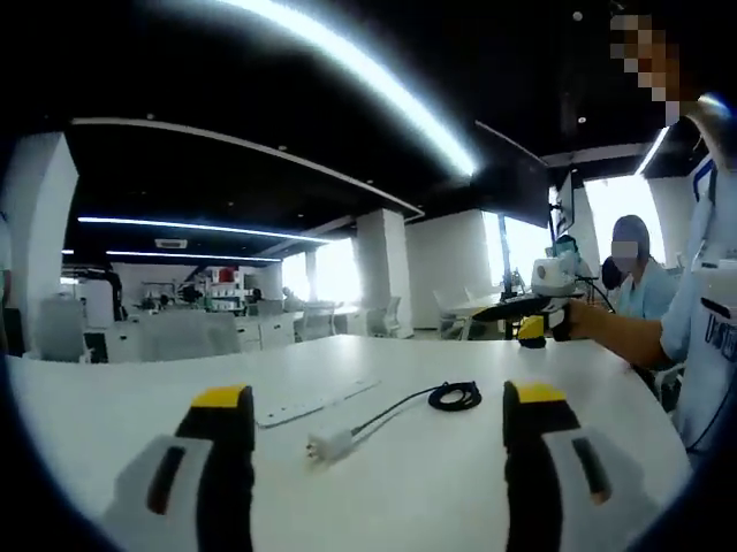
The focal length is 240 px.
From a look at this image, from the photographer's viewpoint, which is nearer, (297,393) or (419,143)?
(297,393)

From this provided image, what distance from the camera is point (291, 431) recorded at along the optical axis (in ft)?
0.986

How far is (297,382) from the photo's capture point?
532mm

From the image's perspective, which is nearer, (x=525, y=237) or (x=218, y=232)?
(x=525, y=237)

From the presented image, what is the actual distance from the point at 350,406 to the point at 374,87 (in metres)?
2.661

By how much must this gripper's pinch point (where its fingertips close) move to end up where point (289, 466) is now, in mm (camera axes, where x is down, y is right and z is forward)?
(181, -99, 88)

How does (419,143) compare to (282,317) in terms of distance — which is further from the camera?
(419,143)

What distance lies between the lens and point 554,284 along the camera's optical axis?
320 mm

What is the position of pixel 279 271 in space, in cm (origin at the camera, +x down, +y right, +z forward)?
(-8.5, -248.0, 605.6)

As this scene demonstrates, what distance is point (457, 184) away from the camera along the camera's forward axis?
13.739 ft

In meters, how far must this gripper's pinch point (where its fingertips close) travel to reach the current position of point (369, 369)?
0.542

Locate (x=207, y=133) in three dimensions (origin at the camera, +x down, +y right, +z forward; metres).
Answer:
(-1.575, -1.849, 1.890)

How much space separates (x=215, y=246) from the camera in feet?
18.338

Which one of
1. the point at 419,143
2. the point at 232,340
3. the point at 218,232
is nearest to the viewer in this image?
the point at 232,340

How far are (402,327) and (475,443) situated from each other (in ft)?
14.611

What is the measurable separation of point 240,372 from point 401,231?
482.3cm

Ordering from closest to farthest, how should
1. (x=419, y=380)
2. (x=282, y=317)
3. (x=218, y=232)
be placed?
(x=419, y=380) → (x=282, y=317) → (x=218, y=232)

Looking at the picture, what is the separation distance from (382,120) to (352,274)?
378.8 centimetres

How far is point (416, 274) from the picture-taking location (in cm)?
542.1

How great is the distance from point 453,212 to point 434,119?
9.615 feet

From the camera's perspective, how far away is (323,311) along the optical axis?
282.4 cm

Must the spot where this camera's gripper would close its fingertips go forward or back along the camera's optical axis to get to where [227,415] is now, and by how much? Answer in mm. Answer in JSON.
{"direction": "back", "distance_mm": 56}

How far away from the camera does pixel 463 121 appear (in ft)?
8.057

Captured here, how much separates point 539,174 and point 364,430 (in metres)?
1.292

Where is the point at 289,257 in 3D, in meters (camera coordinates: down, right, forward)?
(-0.490, -2.264, 6.271)

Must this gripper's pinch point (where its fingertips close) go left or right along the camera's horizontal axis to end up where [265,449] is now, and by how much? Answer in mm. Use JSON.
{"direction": "left", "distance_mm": 145}

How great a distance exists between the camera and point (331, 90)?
6.283ft
